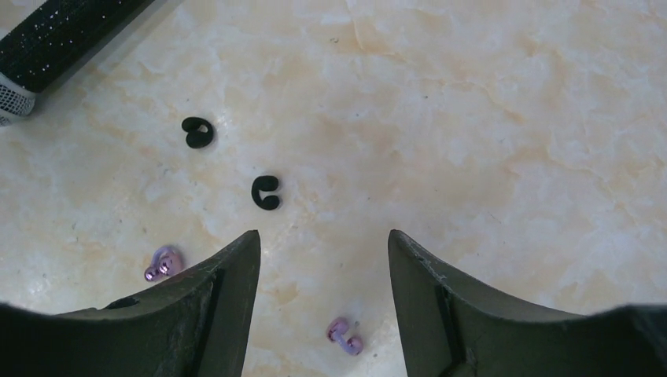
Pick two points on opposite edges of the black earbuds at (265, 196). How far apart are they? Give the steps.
Real span ~ 2.5 cm
Edge pixels: (265, 176), (265, 209)
Apparent span = 209 - 176 = 33 px
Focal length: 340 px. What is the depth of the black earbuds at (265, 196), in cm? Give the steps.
Distance = focal length * real span / apparent span = 340 * 2.5 / 33 = 25.8 cm
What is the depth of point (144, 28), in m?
0.291
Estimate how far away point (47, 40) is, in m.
0.257
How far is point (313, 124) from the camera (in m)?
0.270
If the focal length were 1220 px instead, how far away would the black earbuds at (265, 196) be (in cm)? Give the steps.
Distance = focal length * real span / apparent span = 1220 * 2.5 / 33 = 92.4 cm
